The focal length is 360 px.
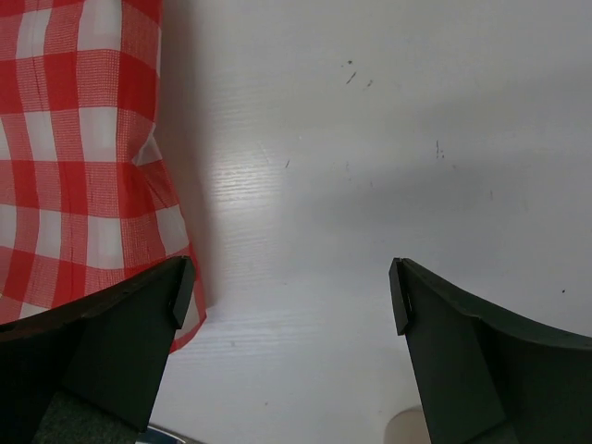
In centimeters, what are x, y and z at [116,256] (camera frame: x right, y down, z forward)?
(-11.4, 2.3, 21.9)

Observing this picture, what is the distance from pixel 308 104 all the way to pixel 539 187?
188mm

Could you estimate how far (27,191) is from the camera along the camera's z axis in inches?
9.86

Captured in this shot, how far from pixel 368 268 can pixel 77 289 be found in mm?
205

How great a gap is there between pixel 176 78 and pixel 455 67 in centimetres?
21.0

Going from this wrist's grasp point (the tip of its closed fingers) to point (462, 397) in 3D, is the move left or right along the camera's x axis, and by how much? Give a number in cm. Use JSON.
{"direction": "right", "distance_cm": 4.4}

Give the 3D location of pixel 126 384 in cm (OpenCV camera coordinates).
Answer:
(-5.0, 4.6, 10.1)

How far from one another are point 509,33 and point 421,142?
0.324ft

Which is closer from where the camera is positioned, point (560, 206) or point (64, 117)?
point (64, 117)

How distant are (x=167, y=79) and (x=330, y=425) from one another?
318 millimetres

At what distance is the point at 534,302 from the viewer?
0.290 meters

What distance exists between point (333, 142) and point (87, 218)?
0.175 meters

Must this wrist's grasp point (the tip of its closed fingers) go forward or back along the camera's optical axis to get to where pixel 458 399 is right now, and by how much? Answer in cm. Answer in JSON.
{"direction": "back", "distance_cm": 5.9}

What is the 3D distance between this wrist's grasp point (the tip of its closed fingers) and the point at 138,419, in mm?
73

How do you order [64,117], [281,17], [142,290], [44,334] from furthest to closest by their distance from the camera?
[281,17] → [64,117] → [142,290] → [44,334]

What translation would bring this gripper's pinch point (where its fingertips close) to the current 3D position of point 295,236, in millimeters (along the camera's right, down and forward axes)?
(-1, -6, 140)

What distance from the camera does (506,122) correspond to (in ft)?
0.886

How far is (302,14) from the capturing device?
264mm

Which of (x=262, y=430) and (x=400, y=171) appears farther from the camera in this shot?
(x=262, y=430)

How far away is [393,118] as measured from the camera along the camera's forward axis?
27.2 centimetres

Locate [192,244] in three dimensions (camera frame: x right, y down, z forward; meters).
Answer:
(-0.091, 0.021, 0.295)

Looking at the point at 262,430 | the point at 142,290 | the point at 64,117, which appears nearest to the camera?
the point at 142,290

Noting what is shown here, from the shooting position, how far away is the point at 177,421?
32.5cm

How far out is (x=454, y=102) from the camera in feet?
0.884

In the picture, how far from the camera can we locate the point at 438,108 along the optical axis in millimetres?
270

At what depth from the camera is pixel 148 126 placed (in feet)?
0.739

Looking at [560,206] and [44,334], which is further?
[560,206]
